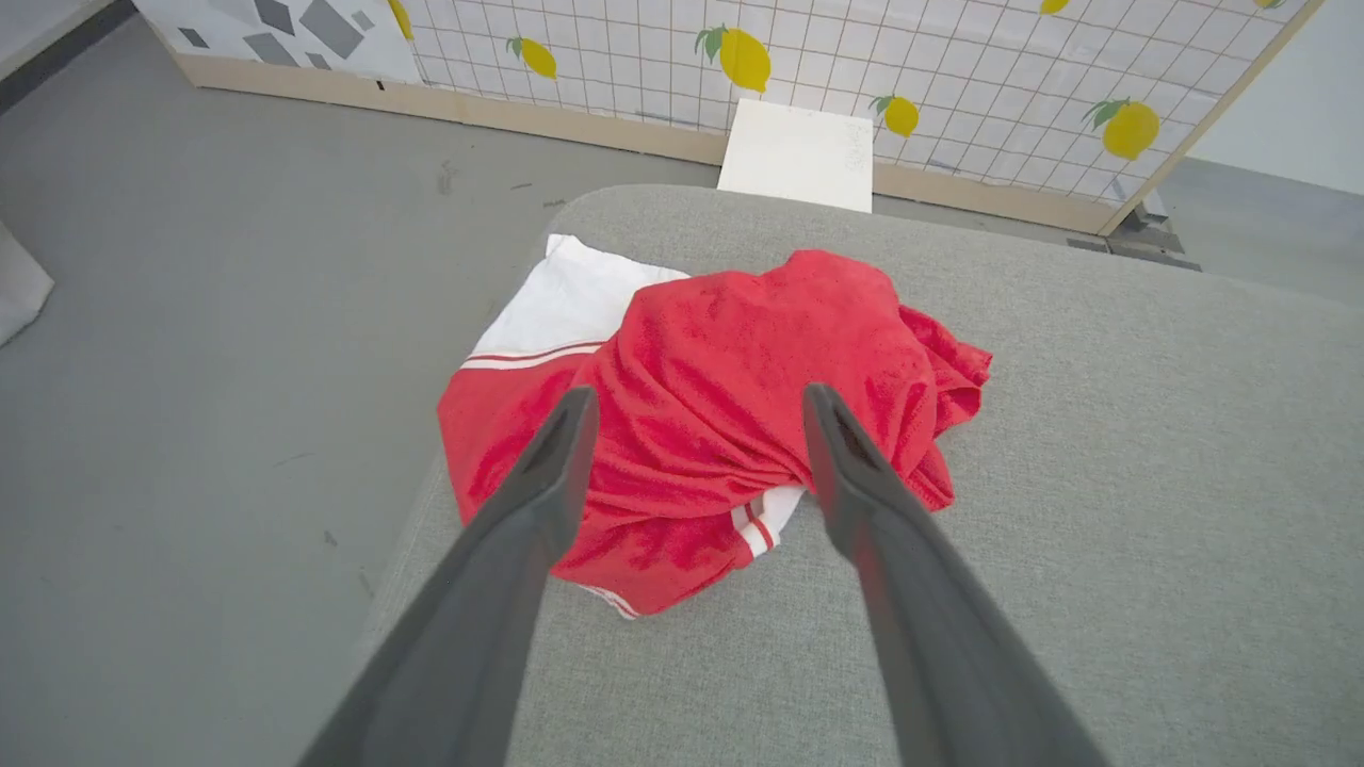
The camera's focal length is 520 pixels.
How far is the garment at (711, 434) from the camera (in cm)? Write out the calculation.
True size: about 16.4 cm
Edges: (702, 588), (721, 272)
Size in pixels = sqrt((721 - 702)^2 + (588 - 272)^2) = 317 px
Depth = focal length * true size / size in pixels = 520 * 16.4 / 317 = 26.9 cm
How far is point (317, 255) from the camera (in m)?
0.837
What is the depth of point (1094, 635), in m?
0.246
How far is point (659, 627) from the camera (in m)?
0.252
